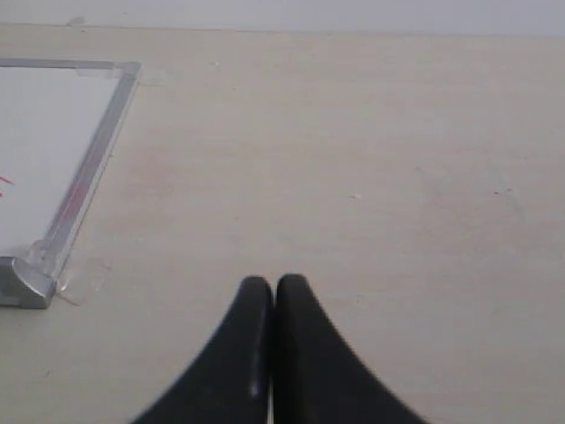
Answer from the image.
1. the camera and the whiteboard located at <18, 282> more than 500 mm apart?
no
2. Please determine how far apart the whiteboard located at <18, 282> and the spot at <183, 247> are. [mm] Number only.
97
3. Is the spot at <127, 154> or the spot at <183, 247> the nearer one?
spot at <183, 247>
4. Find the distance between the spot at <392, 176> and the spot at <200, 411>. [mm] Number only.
379
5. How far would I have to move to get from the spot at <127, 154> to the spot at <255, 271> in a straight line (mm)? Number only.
187
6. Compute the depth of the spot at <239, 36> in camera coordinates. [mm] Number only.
641
